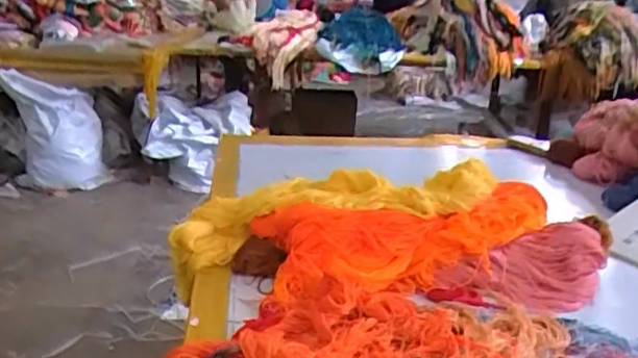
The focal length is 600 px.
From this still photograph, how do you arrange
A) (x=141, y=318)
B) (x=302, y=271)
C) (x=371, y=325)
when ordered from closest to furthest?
(x=371, y=325) → (x=302, y=271) → (x=141, y=318)

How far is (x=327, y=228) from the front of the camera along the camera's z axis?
0.763m

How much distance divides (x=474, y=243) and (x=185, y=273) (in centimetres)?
39.7

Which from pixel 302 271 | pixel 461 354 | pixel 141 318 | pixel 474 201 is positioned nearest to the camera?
pixel 461 354

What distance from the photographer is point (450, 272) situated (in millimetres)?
760

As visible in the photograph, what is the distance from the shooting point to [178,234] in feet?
2.755

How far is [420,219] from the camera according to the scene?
78.8 centimetres

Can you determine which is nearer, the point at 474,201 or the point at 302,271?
the point at 302,271

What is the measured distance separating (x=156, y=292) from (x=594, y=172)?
1506mm

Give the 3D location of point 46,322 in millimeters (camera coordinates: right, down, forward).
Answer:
(-875, 460, 1921)

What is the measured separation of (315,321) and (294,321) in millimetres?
25

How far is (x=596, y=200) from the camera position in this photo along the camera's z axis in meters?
1.151

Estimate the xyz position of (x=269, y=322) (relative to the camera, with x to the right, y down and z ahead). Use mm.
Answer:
(-54, 156, 651)

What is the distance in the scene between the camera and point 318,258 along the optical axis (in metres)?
0.760

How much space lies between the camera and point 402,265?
75.7 cm

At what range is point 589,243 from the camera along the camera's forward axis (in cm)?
79.0

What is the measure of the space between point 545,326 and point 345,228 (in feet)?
0.851

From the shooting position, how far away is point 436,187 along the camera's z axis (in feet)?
2.697

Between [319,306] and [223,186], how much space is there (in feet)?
2.098

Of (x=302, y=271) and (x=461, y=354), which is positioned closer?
(x=461, y=354)

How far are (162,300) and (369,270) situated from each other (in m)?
1.503

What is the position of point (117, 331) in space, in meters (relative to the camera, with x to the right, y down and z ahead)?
(-0.621, 0.470, 1.842)

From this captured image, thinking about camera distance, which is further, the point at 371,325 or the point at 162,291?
the point at 162,291
